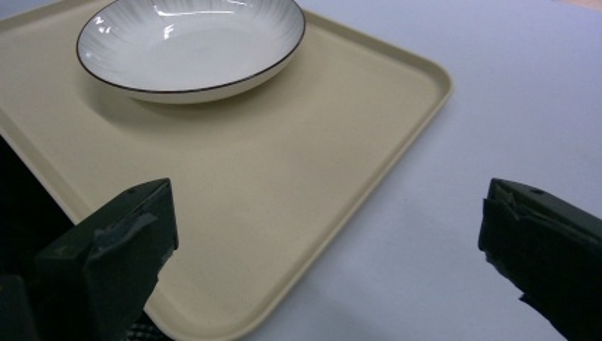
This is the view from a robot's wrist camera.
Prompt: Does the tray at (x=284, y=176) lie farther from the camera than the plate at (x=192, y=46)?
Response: no

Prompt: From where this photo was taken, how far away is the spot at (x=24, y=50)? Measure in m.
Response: Its depth is about 0.288 meters.

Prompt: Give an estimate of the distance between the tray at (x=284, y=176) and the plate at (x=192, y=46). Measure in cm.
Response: About 17.2 centimeters, straight-line.

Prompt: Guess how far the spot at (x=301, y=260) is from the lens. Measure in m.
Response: The depth is 0.164 meters.

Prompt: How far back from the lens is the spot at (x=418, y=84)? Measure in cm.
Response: Depth: 25.8 centimeters.

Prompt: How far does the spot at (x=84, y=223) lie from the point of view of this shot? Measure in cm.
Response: Its depth is about 6.3 centimeters.

